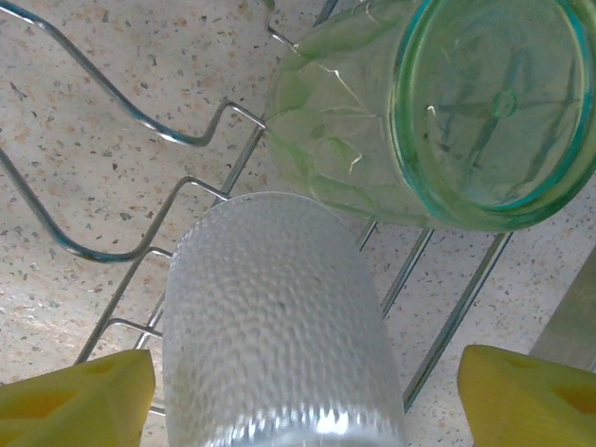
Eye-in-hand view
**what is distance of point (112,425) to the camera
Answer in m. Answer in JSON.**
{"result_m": 0.075}

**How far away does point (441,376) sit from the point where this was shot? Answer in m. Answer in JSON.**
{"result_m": 0.218}

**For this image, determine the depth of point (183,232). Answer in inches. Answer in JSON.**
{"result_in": 6.5}

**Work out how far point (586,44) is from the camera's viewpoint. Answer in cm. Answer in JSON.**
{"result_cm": 7.7}

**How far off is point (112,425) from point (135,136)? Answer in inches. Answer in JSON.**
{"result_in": 4.5}

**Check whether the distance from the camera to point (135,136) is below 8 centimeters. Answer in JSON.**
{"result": false}

